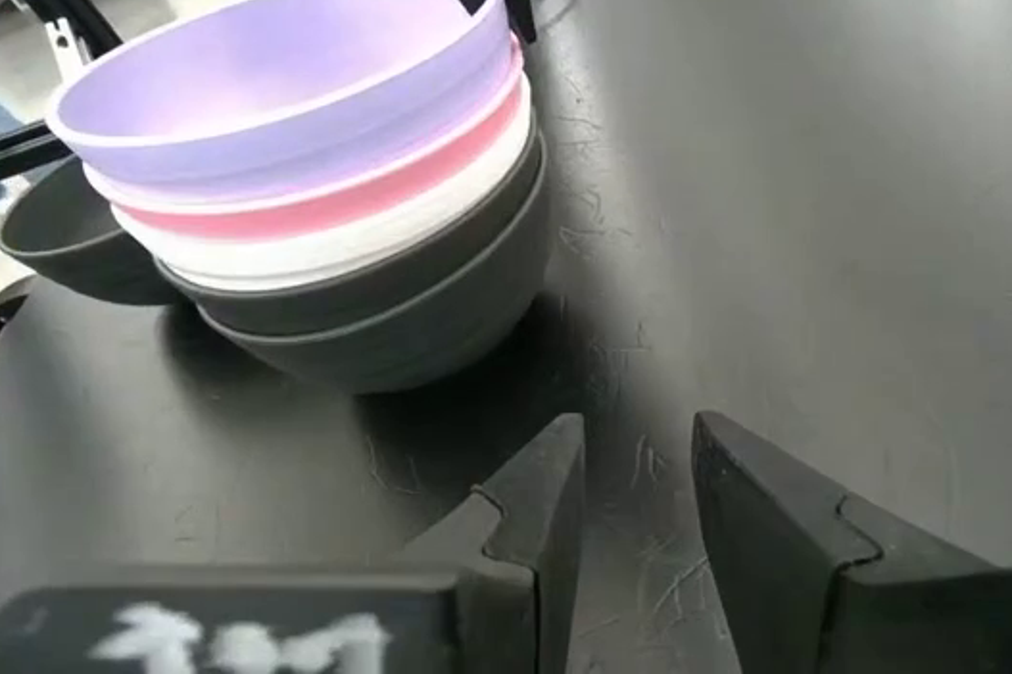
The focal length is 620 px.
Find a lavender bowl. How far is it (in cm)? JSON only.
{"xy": [277, 95], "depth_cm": 25.6}
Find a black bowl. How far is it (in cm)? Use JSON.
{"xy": [77, 258], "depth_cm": 28.9}
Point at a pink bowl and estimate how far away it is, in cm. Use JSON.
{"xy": [308, 212], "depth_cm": 16.9}
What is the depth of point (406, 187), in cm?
17.8
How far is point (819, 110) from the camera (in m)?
0.339
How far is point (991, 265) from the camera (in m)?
0.241
